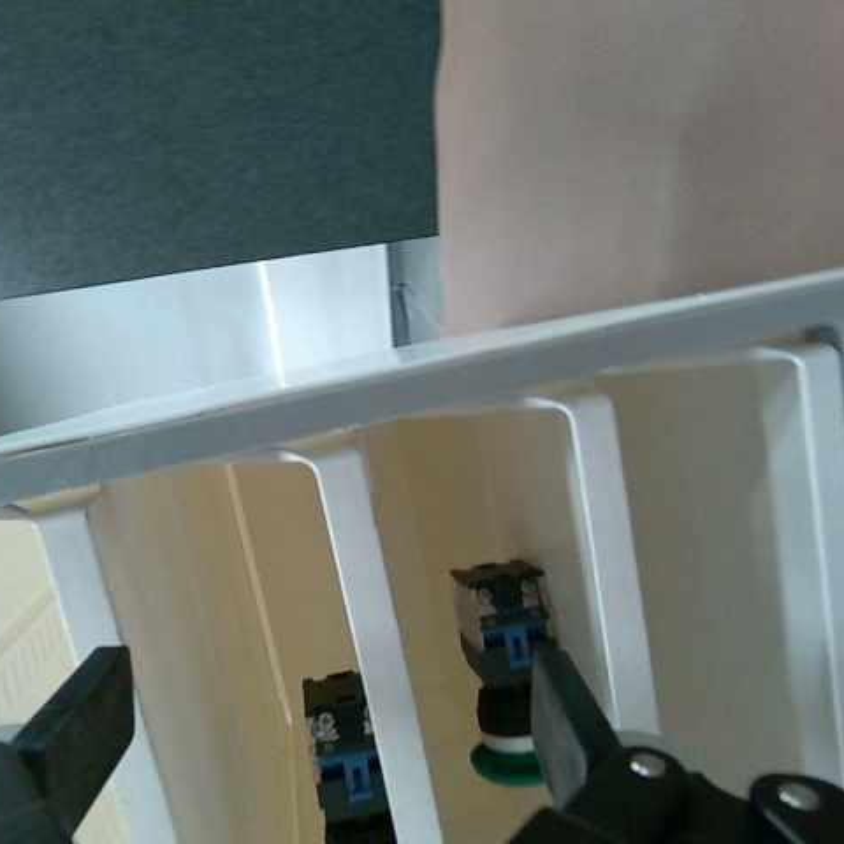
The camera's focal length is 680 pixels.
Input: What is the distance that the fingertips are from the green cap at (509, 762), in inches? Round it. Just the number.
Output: 5
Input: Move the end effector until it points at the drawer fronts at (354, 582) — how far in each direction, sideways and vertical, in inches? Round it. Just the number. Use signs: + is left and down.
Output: 0, -1
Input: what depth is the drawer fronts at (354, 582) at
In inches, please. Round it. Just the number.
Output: 7
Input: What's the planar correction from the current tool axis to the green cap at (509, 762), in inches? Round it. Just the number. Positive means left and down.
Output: -2, 3
